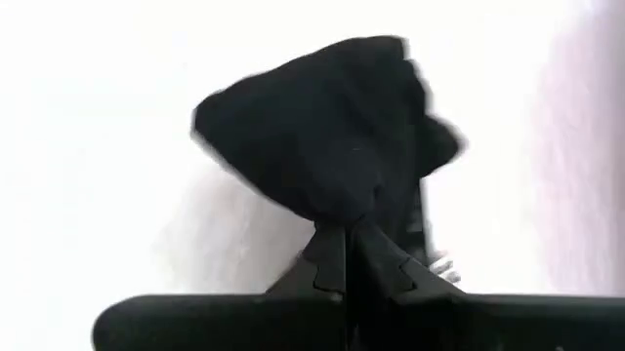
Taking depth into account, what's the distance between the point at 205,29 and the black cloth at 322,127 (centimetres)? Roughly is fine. around 17 centimetres
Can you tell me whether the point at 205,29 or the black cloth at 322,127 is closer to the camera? the black cloth at 322,127
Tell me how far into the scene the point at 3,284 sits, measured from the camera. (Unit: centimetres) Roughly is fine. around 18 centimetres
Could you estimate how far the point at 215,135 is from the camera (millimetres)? around 96 millimetres
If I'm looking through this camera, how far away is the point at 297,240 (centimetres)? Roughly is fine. around 20 centimetres
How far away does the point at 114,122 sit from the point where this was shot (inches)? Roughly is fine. around 8 inches
